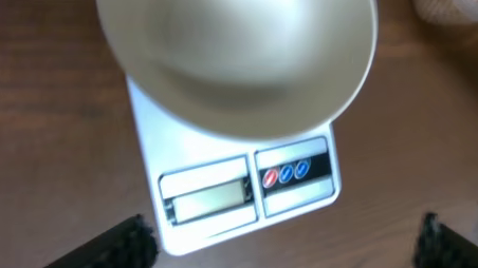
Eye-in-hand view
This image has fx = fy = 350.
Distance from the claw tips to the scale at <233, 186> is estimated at 17.6 centimeters.
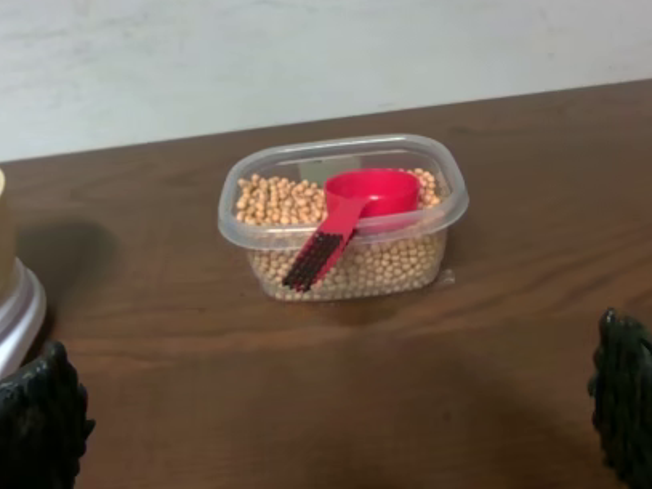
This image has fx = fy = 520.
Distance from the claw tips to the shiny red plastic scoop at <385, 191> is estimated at 28.0 centimeters.
